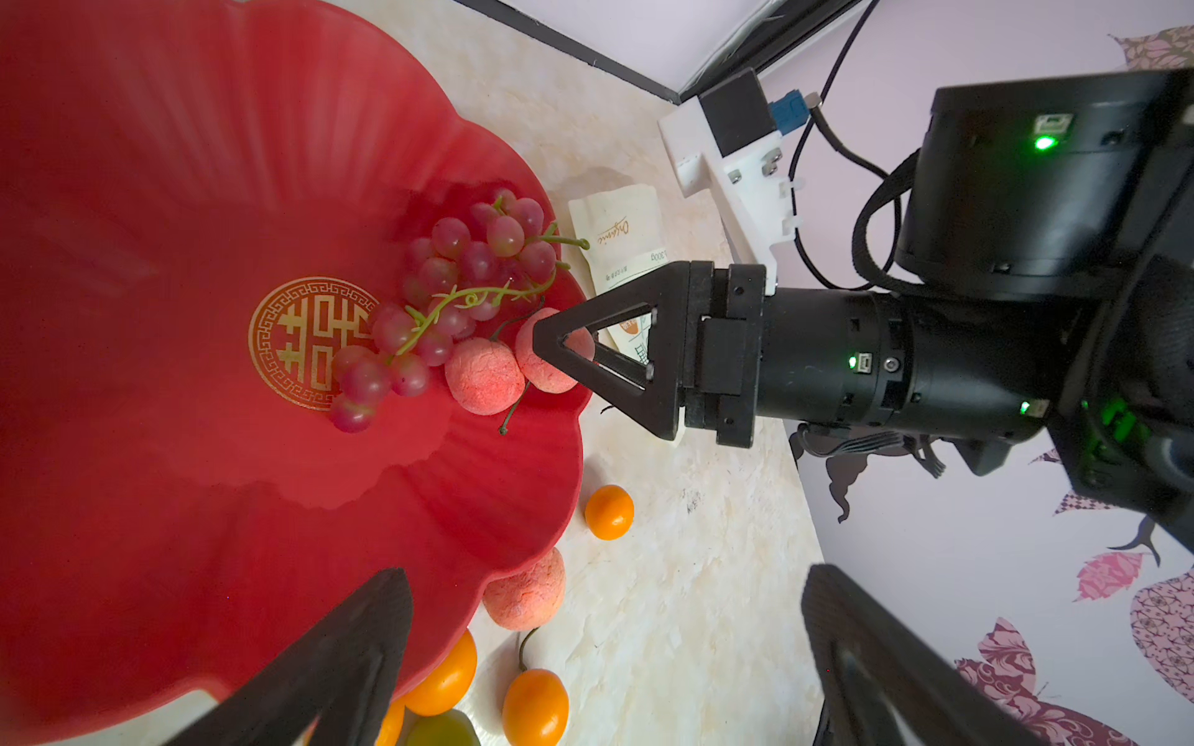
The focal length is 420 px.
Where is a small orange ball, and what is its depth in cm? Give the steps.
Pixel: (610, 511)
Edges: (591, 531), (628, 494)
Apparent size = sqrt((628 - 591)^2 + (531 - 494)^2) = 52 px
Physical size ≈ 3.2 cm
Depth = focal length * physical size / apparent size = 420 * 3.2 / 52 = 25.8 cm
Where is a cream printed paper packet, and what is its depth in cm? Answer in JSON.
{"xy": [614, 238], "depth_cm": 34.5}
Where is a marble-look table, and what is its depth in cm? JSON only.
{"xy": [678, 582], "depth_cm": 34.1}
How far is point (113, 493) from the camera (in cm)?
13.1
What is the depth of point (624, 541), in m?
0.31
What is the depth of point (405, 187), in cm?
22.2
